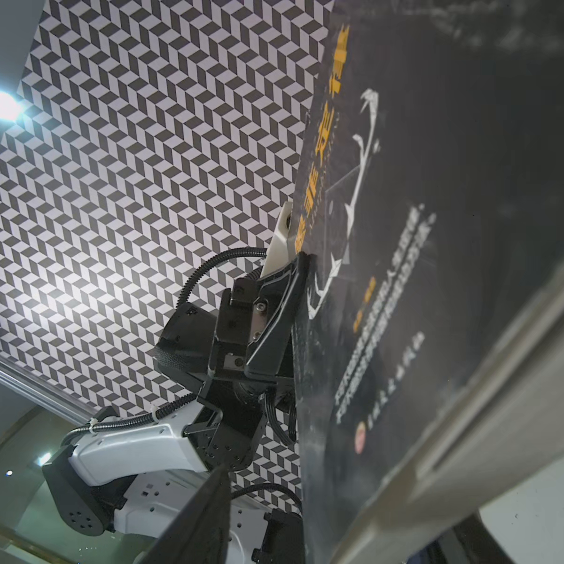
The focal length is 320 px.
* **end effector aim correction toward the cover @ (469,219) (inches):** right by 0.9 and up by 3.0
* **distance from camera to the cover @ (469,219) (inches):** 1.7
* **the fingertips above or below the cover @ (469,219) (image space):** below
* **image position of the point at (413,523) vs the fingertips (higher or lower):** lower
